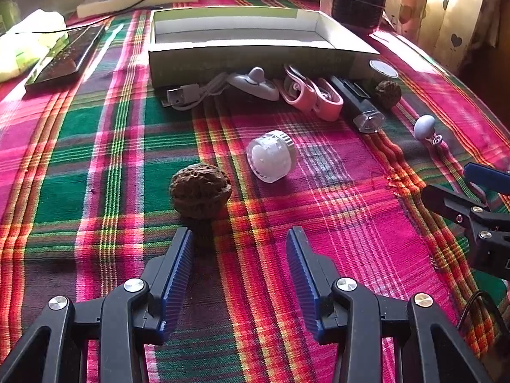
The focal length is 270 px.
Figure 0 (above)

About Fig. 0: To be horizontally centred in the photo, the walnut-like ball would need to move left.
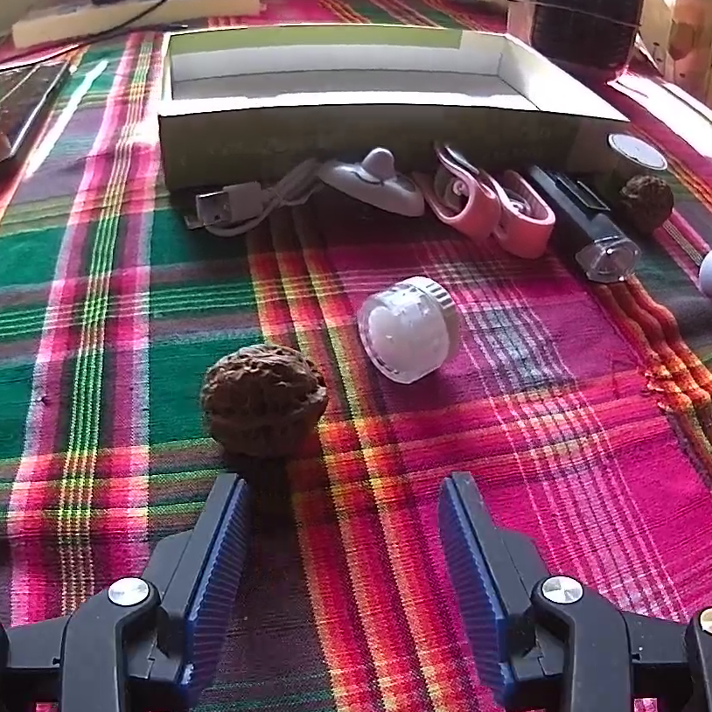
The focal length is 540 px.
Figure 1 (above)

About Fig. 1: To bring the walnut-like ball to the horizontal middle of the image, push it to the left.
